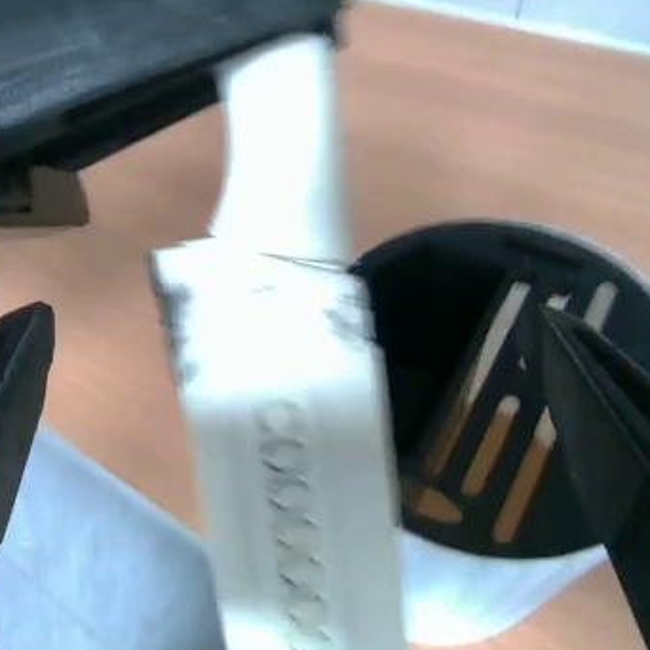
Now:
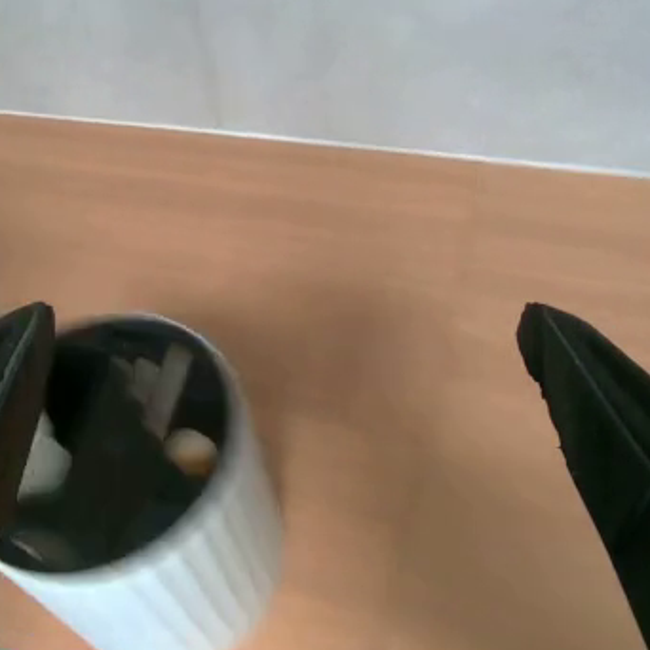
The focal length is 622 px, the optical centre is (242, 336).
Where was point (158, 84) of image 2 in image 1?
out of view
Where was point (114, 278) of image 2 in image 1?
[369, 176]
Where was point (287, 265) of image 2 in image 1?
[587, 195]
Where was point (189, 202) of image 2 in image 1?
[464, 101]
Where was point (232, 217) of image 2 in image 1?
[519, 127]
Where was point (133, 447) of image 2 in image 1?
[531, 393]
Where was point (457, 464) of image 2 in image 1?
out of view
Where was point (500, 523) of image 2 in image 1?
out of view
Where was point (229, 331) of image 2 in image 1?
hidden
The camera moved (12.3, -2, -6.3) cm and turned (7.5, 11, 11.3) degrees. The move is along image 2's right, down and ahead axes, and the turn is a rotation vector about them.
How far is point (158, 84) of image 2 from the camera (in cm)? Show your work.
Match in image 1: out of view, so can't triangulate
Depth by eye: about 76.1 cm
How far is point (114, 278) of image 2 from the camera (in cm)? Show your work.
Match in image 1: (369, 176)
Lens distortion: small
Without the rotation = (369, 176) rotated by (-7.5, -11, -11.3) degrees = (222, 253)
Disparity in x = 222 - 114 = 108 px
Pixels from centre = 222 - 242 = -20 px
Depth = (focal length * move right - pixels from centre * move ahead) / disparity = (622 * 12.3 - (-20) * (-6.3)) / 108 = (7650.6 - 126) / 108 = 7524.6 / 108 = 69.7 cm
